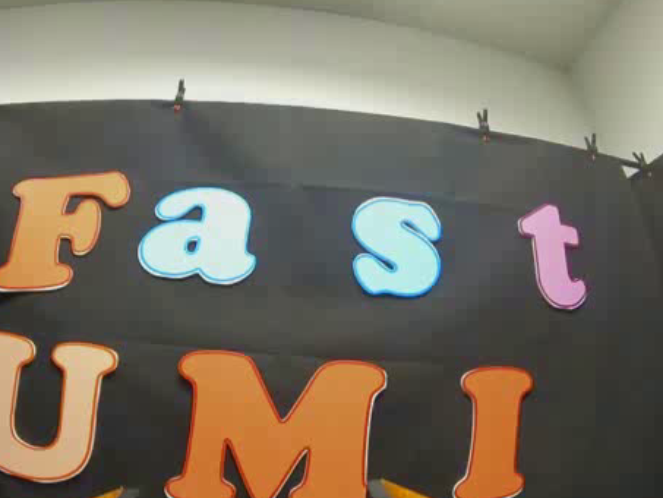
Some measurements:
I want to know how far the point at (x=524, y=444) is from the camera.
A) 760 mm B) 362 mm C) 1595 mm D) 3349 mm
A)
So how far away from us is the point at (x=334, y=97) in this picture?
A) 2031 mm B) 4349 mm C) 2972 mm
A)
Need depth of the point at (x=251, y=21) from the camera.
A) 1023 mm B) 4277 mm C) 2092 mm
C)
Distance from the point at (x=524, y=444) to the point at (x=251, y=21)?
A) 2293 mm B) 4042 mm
A)
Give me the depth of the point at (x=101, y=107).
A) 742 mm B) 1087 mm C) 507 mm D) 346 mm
B)
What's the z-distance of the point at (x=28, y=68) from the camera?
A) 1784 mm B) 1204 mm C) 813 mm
A)
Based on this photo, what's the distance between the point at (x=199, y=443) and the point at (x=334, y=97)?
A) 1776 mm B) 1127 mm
A)
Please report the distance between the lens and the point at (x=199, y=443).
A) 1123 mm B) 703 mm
B)
